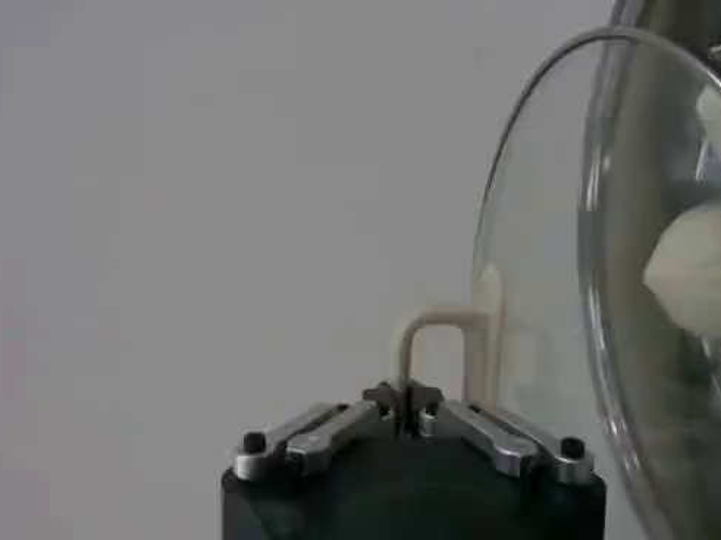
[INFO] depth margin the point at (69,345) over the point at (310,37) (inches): 4.6
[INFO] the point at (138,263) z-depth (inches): 23.1
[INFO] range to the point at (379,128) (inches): 20.0
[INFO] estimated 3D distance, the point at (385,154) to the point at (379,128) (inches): 1.1
